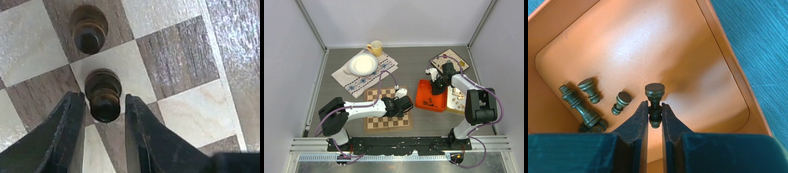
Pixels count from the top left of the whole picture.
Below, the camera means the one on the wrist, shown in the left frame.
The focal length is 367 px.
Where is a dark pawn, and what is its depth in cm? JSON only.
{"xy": [103, 86], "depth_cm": 14.7}
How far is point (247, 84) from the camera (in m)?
0.16
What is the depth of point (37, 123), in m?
0.16
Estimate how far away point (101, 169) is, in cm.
17.3
